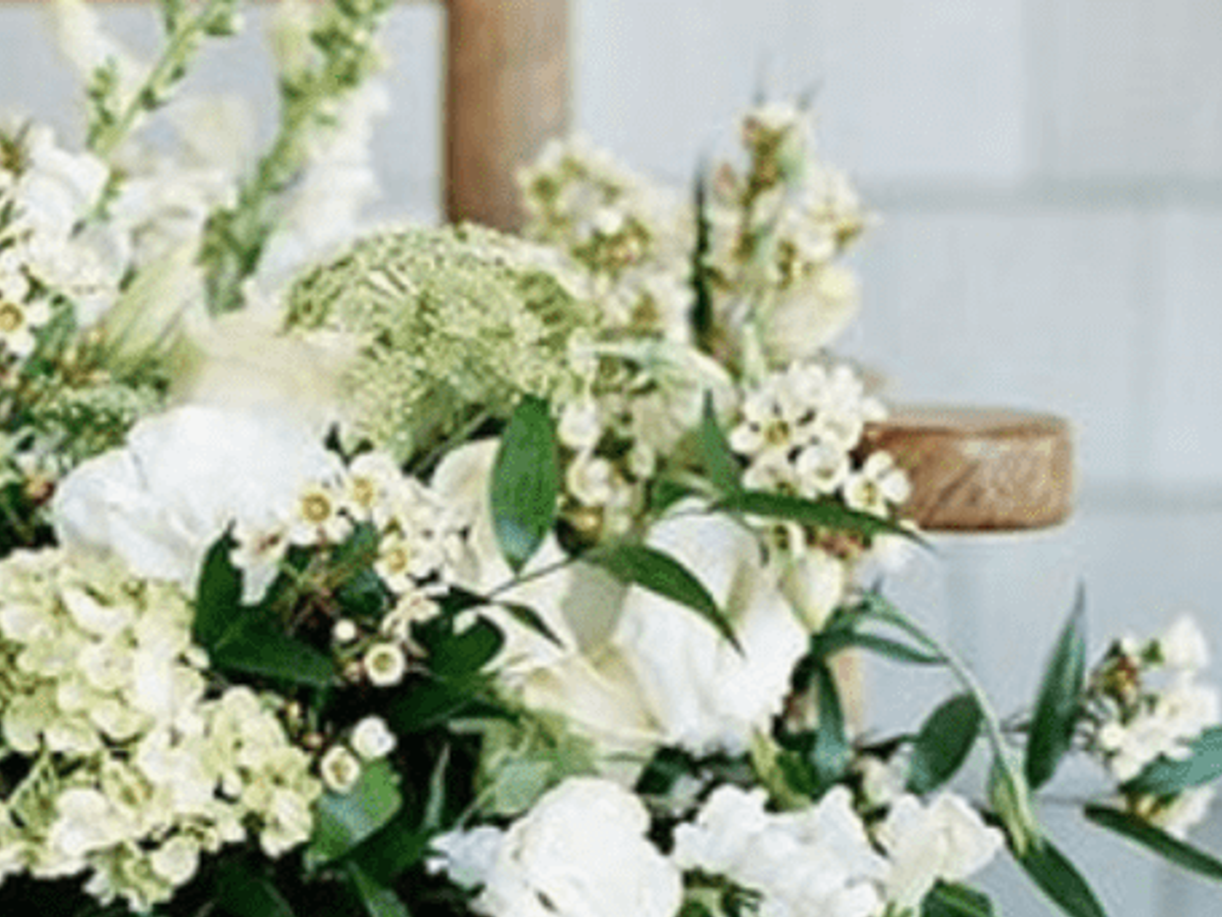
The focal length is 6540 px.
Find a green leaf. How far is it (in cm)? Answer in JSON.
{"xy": [1057, 695], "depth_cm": 185.2}
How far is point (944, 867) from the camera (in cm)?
172.1
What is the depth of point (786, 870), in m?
1.707
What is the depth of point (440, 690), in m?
1.725
